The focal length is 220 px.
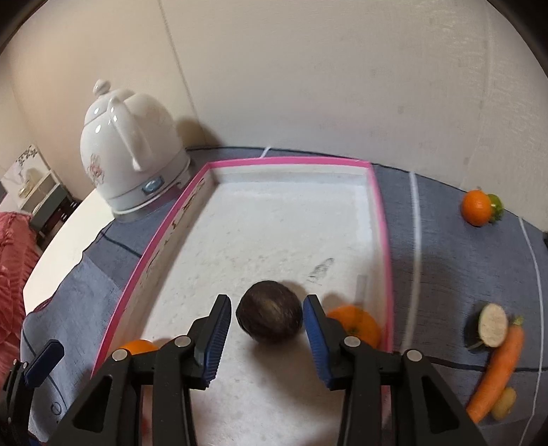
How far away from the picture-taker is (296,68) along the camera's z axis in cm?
19.8

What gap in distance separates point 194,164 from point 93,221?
0.688 ft

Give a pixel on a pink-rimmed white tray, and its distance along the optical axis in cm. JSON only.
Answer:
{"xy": [381, 215], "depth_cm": 15.2}

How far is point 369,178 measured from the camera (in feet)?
0.624

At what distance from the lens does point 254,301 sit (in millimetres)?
123

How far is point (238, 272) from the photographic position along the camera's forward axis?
0.170 meters

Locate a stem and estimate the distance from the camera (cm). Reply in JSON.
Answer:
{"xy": [356, 327], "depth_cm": 10.4}

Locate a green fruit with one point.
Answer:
[496,208]

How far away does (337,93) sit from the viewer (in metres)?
0.203

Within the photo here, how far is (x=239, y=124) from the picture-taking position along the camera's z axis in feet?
0.952

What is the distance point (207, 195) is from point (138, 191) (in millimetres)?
91

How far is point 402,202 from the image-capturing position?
19.6 cm

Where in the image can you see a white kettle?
[130,151]

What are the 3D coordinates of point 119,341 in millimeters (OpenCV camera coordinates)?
(-123, 91, 121)

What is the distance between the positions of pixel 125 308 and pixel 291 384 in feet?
0.454

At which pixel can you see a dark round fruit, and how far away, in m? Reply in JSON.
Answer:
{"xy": [269, 317], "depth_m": 0.118}

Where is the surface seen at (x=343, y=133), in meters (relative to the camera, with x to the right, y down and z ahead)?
(0.083, -0.109, 0.238)

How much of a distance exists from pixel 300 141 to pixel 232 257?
179 millimetres

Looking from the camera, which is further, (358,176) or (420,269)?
(358,176)

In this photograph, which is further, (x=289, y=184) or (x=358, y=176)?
(x=289, y=184)

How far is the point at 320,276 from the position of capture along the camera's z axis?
0.512ft

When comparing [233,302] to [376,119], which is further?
[376,119]

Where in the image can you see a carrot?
(498, 369)
